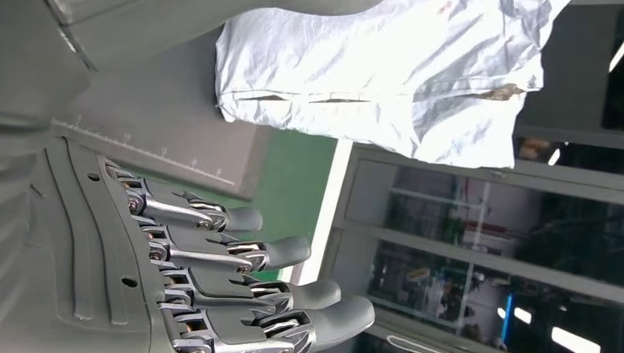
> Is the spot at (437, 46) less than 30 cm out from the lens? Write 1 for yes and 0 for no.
0
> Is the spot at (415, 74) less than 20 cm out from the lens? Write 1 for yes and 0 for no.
0
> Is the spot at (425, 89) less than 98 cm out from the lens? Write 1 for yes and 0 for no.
1
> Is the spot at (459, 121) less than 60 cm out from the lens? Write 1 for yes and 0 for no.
1
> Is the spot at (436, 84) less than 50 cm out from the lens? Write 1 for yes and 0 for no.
1
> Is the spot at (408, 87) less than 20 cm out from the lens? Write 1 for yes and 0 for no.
0
